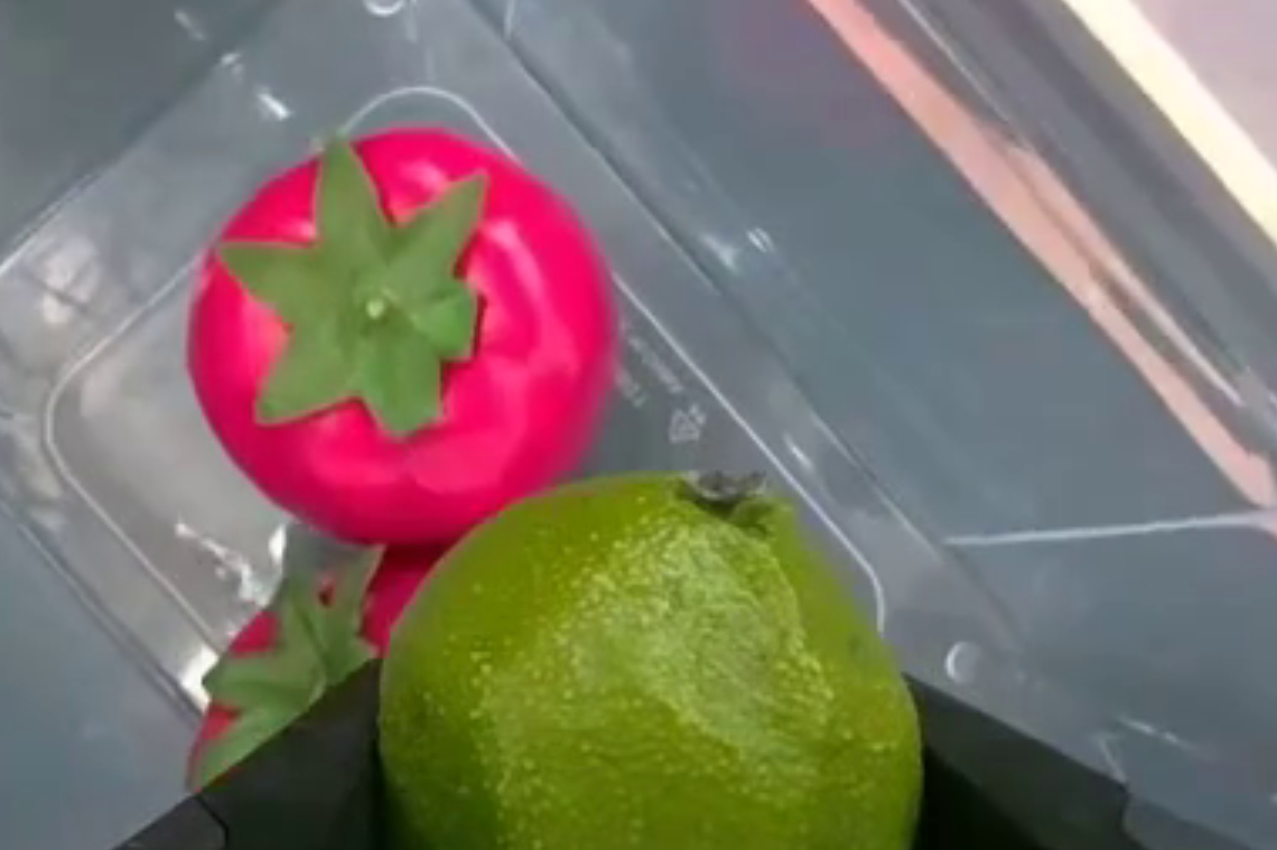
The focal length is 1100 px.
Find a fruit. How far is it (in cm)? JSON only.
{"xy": [404, 317], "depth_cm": 15.6}
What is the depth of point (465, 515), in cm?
16.5
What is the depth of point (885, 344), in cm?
22.6
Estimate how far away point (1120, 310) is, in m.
0.225
